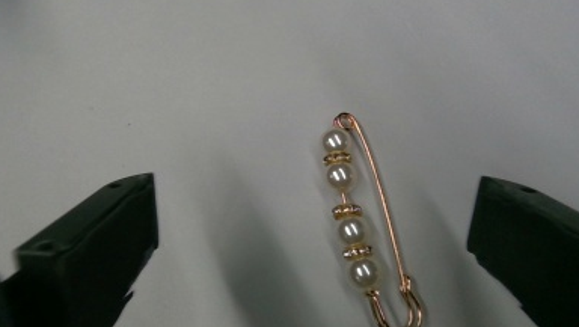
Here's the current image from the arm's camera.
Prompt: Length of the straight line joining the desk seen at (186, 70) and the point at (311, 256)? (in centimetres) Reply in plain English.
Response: The distance separating the desk seen at (186, 70) and the point at (311, 256) is roughly 9.7 centimetres.

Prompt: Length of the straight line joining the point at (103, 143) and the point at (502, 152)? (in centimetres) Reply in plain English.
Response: The distance separating the point at (103, 143) and the point at (502, 152) is roughly 15.5 centimetres.

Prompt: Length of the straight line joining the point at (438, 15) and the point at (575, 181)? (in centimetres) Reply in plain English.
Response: The distance separating the point at (438, 15) and the point at (575, 181) is roughly 7.7 centimetres.

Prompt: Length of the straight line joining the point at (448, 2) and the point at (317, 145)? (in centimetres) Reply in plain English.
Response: The distance separating the point at (448, 2) and the point at (317, 145) is roughly 8.2 centimetres.

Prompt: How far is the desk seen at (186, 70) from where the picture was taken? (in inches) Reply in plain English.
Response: The estimated depth of the desk seen at (186, 70) from the camera is 5.7 inches.

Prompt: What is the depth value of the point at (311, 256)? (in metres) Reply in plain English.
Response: In camera coordinates, the point at (311, 256) has a depth of 0.112 metres.

